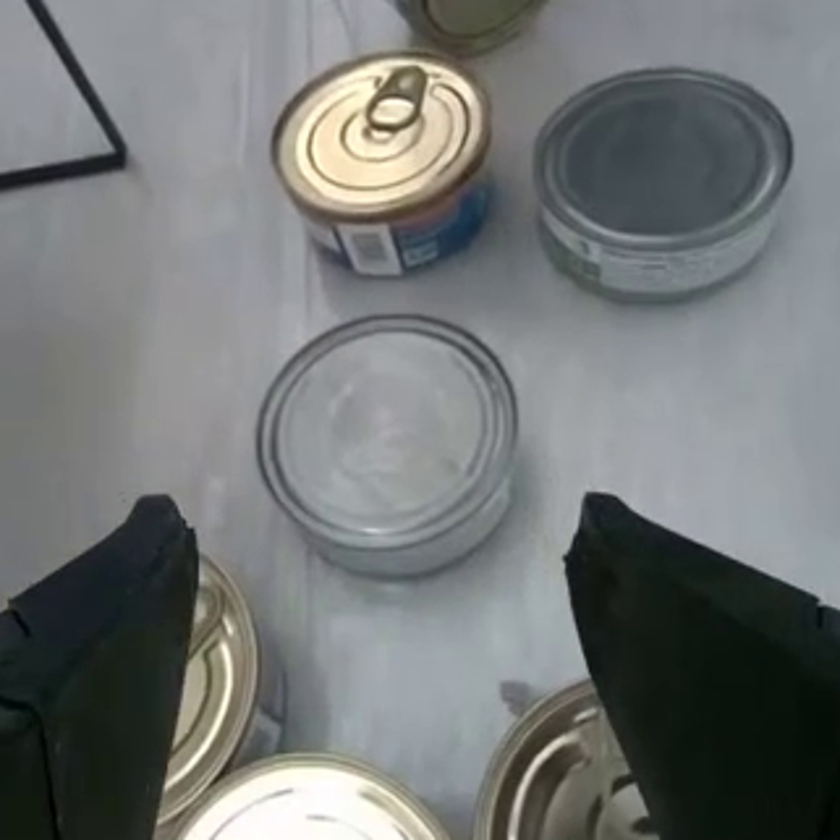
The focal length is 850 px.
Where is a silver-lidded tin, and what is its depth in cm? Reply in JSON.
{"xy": [385, 443], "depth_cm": 27.3}
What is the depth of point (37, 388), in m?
0.367
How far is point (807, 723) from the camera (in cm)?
6.2
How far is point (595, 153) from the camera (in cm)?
30.7
